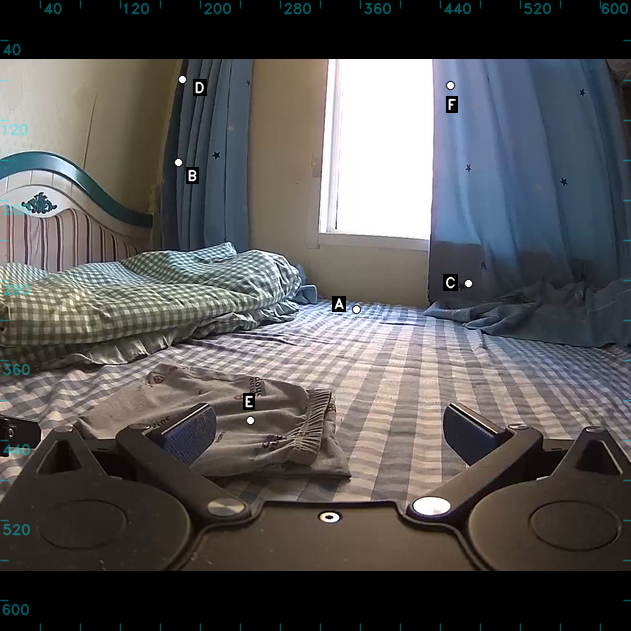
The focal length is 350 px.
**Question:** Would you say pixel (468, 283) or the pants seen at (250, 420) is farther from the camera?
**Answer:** The more distant is pixel (468, 283).

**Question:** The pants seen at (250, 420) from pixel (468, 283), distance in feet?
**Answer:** Roughly 4.1 feet.

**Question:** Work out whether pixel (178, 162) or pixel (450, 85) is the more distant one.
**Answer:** It's pixel (178, 162).

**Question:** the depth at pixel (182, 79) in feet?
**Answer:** It's about 4.6 feet away.

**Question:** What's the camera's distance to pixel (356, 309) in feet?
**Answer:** That's 4.2 feet.

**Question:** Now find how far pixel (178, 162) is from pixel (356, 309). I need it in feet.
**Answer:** Just about 3.5 feet.

